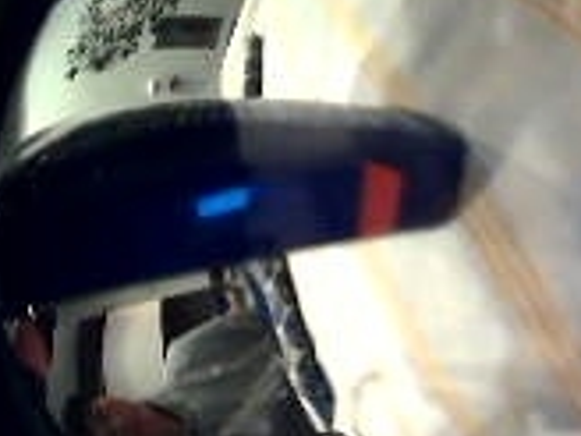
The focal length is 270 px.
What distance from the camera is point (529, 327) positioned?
5.2cm

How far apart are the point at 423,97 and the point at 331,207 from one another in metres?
0.061

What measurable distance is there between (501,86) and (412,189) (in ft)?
0.134

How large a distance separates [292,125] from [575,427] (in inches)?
4.65

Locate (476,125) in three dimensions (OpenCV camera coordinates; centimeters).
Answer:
(5.3, -2.9, 6.4)

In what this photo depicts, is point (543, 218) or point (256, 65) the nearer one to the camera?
point (543, 218)

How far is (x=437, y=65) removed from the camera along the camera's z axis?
0.076m

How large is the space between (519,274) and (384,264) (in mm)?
69

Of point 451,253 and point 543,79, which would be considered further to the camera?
point 451,253

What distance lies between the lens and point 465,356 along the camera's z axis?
0.077 metres

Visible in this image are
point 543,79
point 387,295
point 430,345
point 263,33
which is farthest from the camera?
point 263,33

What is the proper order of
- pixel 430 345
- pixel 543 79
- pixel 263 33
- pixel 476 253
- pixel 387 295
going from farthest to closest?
pixel 263 33
pixel 387 295
pixel 430 345
pixel 476 253
pixel 543 79

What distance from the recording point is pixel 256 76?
1.069 feet

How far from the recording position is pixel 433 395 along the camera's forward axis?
0.320 ft

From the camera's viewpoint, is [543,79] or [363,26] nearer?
[543,79]

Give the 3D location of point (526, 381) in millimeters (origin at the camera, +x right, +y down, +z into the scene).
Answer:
(68, 54, 52)

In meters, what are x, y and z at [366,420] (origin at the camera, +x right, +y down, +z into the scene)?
(0.046, 0.165, 0.181)

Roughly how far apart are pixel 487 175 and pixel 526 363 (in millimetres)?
62

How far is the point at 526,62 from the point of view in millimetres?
45

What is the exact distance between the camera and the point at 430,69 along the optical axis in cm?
8.0

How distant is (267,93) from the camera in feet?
0.992

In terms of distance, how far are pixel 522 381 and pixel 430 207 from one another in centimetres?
6.6

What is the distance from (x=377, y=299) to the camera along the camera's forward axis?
132 mm
